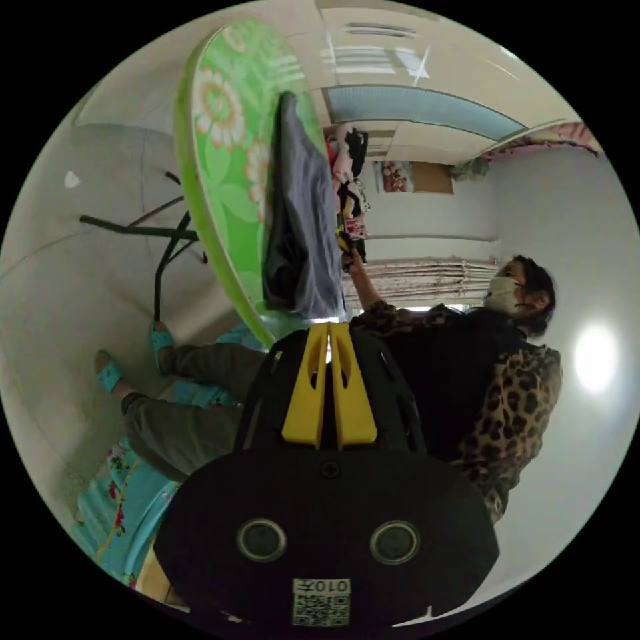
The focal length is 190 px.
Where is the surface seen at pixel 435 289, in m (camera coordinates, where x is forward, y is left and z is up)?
(2.082, -1.418, 0.460)

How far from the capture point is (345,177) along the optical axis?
120.6 cm

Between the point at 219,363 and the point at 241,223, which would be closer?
the point at 241,223

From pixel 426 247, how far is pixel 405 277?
20.81 inches

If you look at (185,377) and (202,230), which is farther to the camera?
(185,377)

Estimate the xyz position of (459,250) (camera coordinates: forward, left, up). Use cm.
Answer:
(192.1, -178.0, 98.2)

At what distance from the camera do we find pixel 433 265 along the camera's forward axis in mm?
1937

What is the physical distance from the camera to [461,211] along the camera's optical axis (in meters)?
1.753

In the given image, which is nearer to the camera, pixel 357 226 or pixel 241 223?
pixel 241 223

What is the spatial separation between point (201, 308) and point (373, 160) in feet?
7.231

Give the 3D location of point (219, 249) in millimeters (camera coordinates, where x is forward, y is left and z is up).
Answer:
(112, 71, 53)

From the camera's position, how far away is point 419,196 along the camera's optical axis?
179.9cm

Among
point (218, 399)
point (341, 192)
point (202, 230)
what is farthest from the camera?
point (341, 192)

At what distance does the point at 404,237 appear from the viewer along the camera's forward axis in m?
2.065

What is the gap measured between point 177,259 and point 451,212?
288.2 cm

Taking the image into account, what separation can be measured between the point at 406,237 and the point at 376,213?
0.473 meters

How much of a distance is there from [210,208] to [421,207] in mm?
2606

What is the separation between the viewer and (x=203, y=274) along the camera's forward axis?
3.669ft

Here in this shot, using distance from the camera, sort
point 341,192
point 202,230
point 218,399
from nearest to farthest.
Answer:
point 202,230, point 218,399, point 341,192

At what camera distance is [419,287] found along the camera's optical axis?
2120 millimetres

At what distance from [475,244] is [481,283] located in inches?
20.89

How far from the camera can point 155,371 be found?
0.657m

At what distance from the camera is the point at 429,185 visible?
5.576ft
